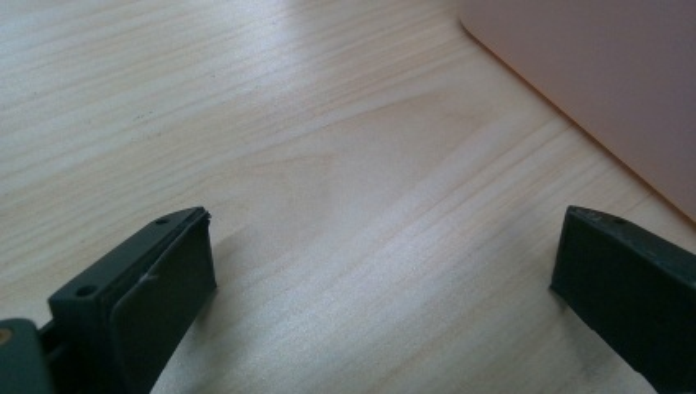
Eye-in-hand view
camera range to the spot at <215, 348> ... 90mm
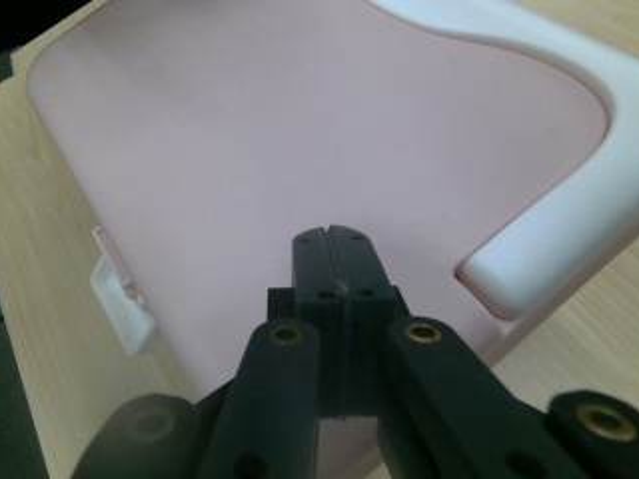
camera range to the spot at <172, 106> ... 165mm
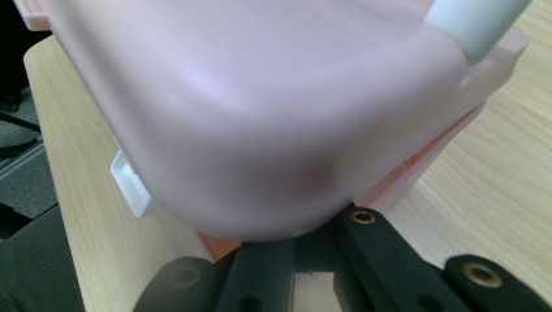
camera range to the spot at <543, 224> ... 213mm
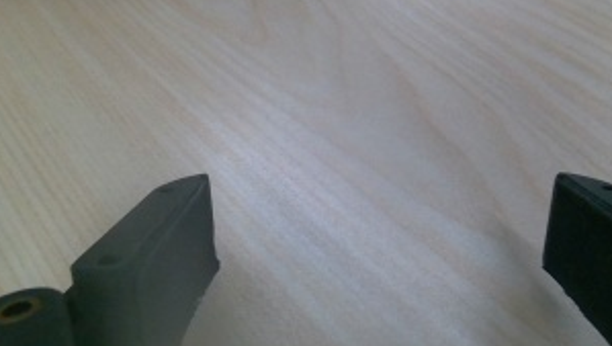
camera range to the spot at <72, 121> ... 140mm
